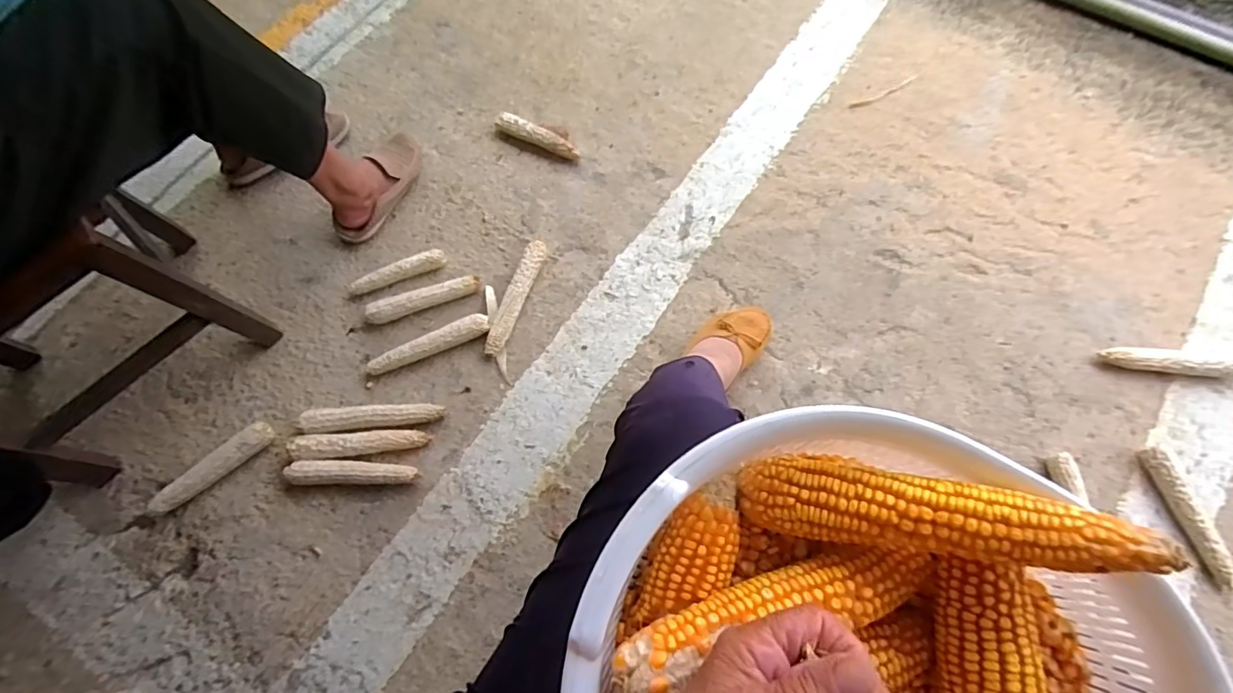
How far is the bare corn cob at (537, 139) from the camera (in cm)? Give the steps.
Edges: (495, 118), (580, 154)
True span ~ 16.9 cm
Span in the image = sqrt((580 - 495)**2 + (154 - 118)**2) = 92 px
Focal length ~ 540 px
Distance from the camera = focal length * true span / span in the image = 540 * 16.9 / 92 = 99.2 cm
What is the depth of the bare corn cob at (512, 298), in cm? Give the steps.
Edges: (540, 240), (487, 356)
True span ~ 20.5 cm
Span in the image = sqrt((540 - 487)**2 + (356 - 240)**2) = 128 px
Distance from the camera = focal length * true span / span in the image = 540 * 20.5 / 128 = 86.5 cm
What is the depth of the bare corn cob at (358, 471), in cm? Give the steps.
Edges: (281, 473), (418, 472)
True span ~ 19.4 cm
Span in the image = sqrt((418 - 281)**2 + (473 - 472)**2) = 137 px
Distance from the camera = focal length * true span / span in the image = 540 * 19.4 / 137 = 76.5 cm
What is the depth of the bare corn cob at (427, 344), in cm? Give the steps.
Edges: (365, 372), (488, 319)
True span ~ 20.8 cm
Span in the image = sqrt((488 - 365)**2 + (372 - 319)**2) = 134 px
Distance from the camera = focal length * true span / span in the image = 540 * 20.8 / 134 = 83.8 cm
